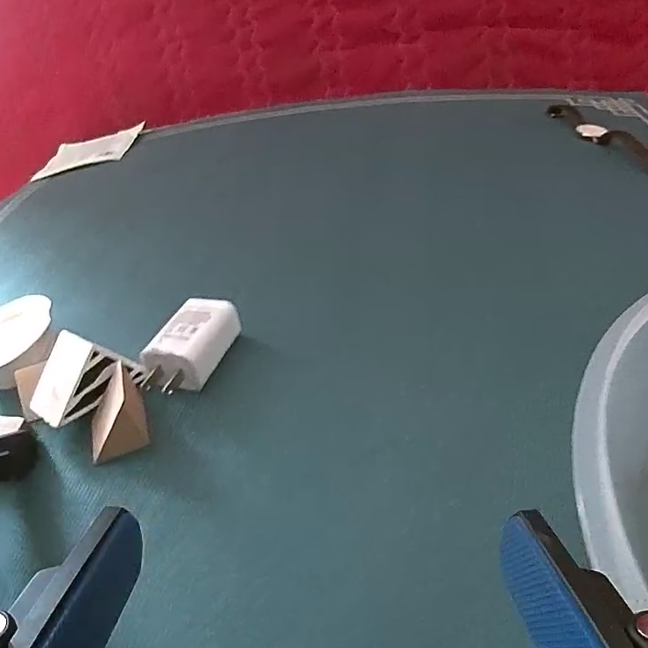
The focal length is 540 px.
Q1. If the camera were centred on the white charger plug and should pan to centre the paper slip, which pan direction would be an error, right or left?
A1. Right

Q2. Which way would a fan aimed from the paper slip at the white charger plug push the air, left or right as seen by the camera?
A2. Right

Q3. Would the paper slip need a longer hook than the white charger plug to pull it in to the camera?
A3. Yes

